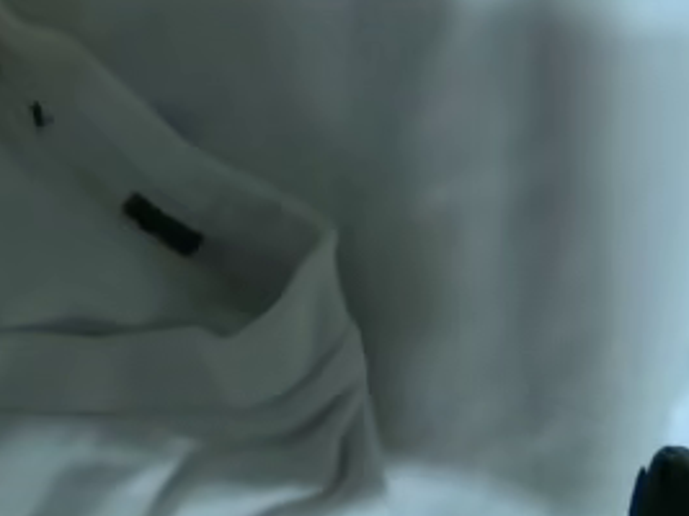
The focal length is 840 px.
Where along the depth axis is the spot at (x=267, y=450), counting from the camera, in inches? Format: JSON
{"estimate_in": 5.9}

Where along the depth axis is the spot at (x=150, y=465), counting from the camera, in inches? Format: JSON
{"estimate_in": 5.9}

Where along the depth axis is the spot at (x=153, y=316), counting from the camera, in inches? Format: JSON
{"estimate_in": 5.8}

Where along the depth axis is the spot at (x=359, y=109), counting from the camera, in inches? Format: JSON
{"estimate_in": 5.7}

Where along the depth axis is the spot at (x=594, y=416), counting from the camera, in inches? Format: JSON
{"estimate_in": 5.8}

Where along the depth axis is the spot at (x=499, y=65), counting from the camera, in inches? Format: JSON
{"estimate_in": 5.6}

